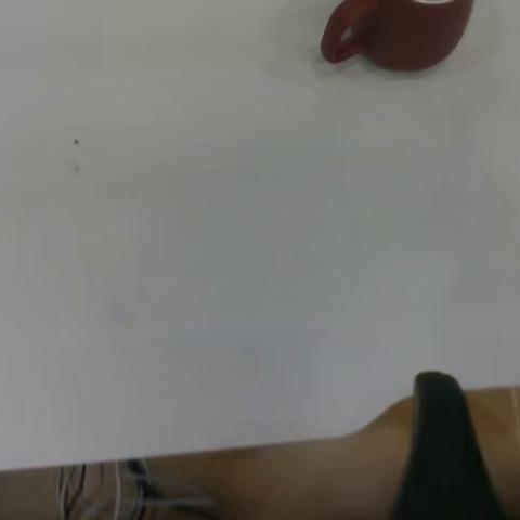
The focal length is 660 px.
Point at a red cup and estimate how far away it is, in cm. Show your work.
Pixel: (404, 34)
Edge pixels: (323, 35), (462, 35)
Size in the image = 462 − 323 = 139 px
Physical size ≈ 11.0 cm
Depth = focal length × physical size ÷ size in the image = 660 × 11.0 ÷ 139 = 52.2 cm
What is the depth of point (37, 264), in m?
0.482
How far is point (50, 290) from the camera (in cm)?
47.8
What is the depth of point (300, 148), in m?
0.523
